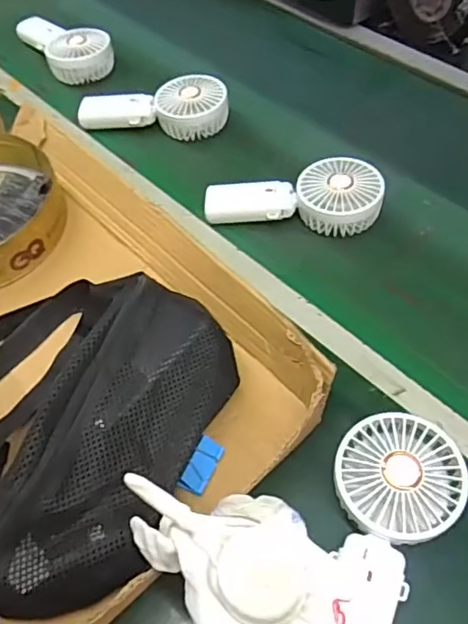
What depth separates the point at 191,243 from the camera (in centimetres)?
54.1

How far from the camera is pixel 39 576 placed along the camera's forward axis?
367 millimetres

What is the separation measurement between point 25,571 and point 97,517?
5.5 cm

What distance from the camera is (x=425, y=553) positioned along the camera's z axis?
0.396m

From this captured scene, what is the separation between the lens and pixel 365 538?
1.278ft

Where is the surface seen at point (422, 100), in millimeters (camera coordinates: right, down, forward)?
(251, -282, 779)

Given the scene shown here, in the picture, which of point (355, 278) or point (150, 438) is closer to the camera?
point (150, 438)

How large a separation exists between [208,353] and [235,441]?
0.073 m

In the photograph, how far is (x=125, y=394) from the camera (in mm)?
427

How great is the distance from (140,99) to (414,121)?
14.49 inches

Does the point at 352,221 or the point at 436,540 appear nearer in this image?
the point at 436,540

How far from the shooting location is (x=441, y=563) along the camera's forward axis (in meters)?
0.392

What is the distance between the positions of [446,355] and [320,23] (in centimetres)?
57.2

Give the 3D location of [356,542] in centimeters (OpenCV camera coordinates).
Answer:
(8.3, 15.6, 38.6)

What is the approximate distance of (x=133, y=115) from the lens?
0.703m

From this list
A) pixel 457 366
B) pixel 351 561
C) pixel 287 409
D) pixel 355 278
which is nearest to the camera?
pixel 351 561

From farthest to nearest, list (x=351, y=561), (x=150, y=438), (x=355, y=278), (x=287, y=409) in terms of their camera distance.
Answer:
(x=355, y=278) > (x=287, y=409) > (x=150, y=438) > (x=351, y=561)

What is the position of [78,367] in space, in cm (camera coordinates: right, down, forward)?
(-11.4, 4.1, 41.8)

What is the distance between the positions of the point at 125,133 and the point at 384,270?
36.6 centimetres

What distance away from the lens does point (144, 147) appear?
71.7 cm

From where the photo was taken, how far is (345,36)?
83.8cm

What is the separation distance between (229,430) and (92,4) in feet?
2.718
